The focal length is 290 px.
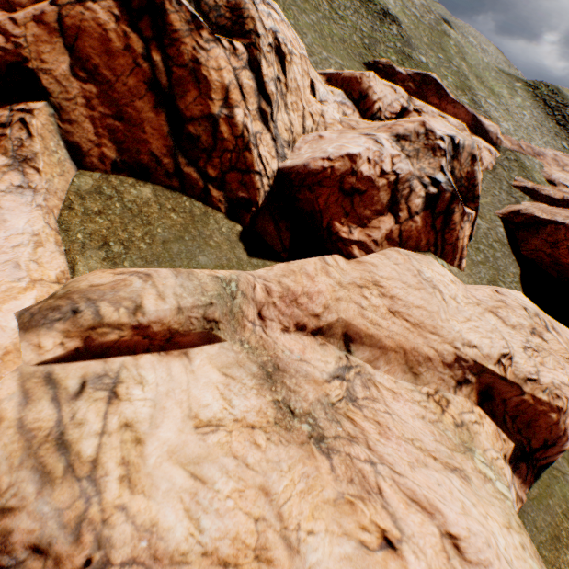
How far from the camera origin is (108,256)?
38.9ft

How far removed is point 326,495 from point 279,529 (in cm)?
143

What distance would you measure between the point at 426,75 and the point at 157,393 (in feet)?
130

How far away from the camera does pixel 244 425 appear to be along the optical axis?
29.5 feet

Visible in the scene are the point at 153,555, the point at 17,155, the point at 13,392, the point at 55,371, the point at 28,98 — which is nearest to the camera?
the point at 153,555

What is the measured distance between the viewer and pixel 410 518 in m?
7.22

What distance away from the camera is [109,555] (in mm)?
6187

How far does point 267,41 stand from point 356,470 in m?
19.9

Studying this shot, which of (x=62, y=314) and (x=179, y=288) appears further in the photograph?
(x=179, y=288)

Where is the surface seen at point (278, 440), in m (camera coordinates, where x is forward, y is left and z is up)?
(8.82, 0.16, -4.68)

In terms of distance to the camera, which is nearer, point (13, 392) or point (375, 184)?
point (13, 392)

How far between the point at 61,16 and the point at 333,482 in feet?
66.0

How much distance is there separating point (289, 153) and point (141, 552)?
17.8 meters

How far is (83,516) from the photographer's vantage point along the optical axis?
20.9 ft

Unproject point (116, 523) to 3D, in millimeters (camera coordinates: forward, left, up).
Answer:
(6510, 3720, -5288)

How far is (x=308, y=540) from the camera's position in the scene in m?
6.79

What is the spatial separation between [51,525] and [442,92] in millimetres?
42322

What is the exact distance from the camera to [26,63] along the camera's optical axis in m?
12.0

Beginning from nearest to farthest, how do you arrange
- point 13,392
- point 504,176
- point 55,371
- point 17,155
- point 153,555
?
point 153,555 → point 13,392 → point 55,371 → point 17,155 → point 504,176

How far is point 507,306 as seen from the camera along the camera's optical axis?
651 inches

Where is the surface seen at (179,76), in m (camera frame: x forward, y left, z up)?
(13.53, 4.83, 9.57)

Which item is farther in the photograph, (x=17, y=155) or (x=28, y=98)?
(x=28, y=98)

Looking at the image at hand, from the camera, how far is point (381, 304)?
45.7 ft
